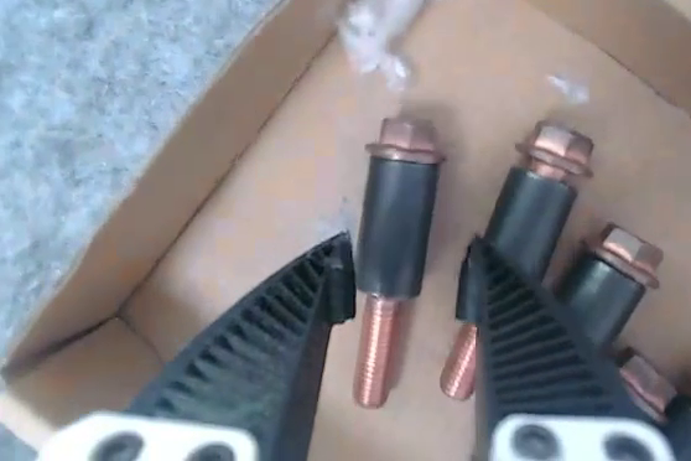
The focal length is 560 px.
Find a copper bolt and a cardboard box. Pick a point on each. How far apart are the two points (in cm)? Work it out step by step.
Copper bolt: pixel (458, 377), depth ≈ 14.1 cm
Cardboard box: pixel (686, 117), depth ≈ 14.9 cm
Gap across the image ≈ 9.0 cm
Depth gap = 14.9 - 14.1 = 0.8 cm
Total distance = √(gap across the image² + depth gap²) = √(9.0² + 0.8²) = 9.0 cm
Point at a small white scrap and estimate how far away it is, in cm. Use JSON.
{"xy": [389, 3], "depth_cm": 14.2}
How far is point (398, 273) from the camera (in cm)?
13.4
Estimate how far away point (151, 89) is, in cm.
15.4
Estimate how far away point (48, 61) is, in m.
0.155
